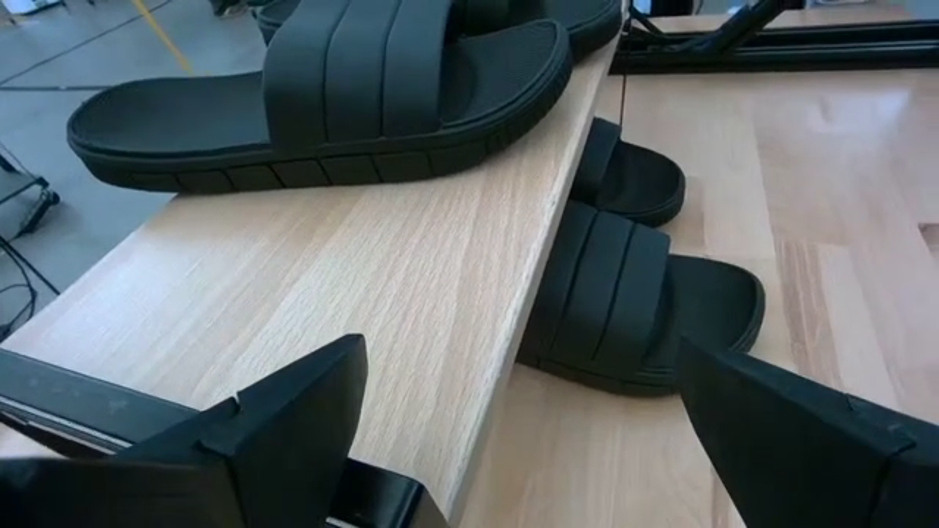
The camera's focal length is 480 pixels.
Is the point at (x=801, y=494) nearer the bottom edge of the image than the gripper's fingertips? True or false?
True.

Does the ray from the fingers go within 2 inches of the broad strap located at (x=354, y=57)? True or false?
false

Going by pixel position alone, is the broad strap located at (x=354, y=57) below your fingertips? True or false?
False.

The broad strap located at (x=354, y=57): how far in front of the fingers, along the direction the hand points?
It's 4.7 inches.

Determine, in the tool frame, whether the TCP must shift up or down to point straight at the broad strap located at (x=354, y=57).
The gripper should go up.

